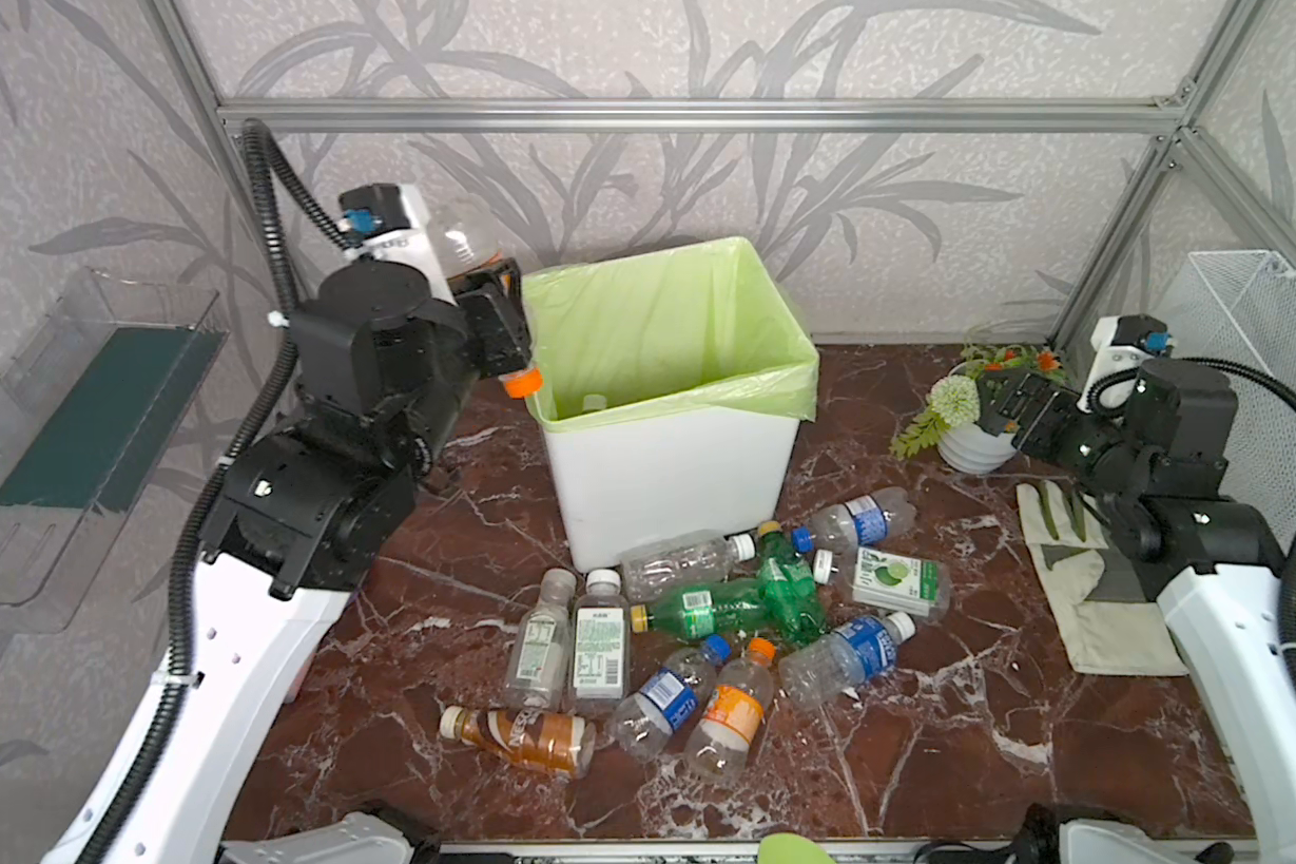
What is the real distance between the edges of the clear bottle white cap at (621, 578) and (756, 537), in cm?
17.4
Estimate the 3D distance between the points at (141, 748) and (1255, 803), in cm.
59.6
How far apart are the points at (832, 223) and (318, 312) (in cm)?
88.0
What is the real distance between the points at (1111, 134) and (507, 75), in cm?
78.6
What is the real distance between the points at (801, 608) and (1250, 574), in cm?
48.7
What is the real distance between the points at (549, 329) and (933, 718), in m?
0.621
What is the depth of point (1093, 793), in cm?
81.4
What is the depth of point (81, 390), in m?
0.739
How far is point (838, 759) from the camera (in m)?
0.836
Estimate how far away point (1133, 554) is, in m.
0.544
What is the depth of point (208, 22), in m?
0.892
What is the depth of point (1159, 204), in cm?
104.9
